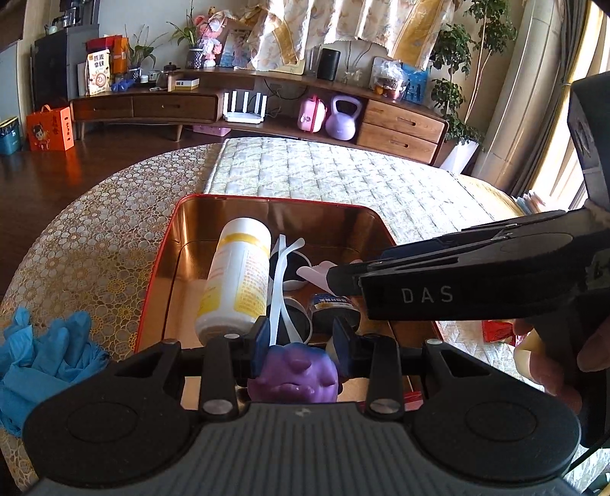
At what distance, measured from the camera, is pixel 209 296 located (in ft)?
0.577

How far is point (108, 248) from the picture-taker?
25.3 centimetres

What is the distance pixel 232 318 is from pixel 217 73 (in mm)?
1685

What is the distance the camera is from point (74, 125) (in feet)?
4.552

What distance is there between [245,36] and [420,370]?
1.933 meters

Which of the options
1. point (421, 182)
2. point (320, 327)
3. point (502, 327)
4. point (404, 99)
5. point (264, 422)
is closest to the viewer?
point (264, 422)

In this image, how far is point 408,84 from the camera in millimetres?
1546

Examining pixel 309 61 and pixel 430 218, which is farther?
pixel 309 61

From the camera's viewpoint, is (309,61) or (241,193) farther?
(309,61)

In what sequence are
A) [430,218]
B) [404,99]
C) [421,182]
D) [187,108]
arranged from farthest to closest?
1. [404,99]
2. [187,108]
3. [421,182]
4. [430,218]

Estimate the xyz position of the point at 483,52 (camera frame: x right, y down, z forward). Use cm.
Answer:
(114.4, -127.5, 118.0)

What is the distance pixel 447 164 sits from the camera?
5.271 ft

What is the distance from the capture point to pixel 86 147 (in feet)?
4.701

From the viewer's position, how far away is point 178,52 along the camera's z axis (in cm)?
141.0

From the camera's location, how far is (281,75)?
1.434 m

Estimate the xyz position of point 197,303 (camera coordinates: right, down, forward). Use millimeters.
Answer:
(-86, 40, 223)

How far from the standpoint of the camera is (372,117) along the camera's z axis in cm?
145.4

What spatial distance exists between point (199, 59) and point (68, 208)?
1576 mm

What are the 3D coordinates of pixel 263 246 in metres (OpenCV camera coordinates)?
(-0.030, -0.006, 0.223)

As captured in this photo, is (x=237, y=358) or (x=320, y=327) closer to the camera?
(x=237, y=358)

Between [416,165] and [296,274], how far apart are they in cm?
47.3

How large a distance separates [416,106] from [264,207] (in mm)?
1731

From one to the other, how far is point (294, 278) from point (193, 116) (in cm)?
161.1
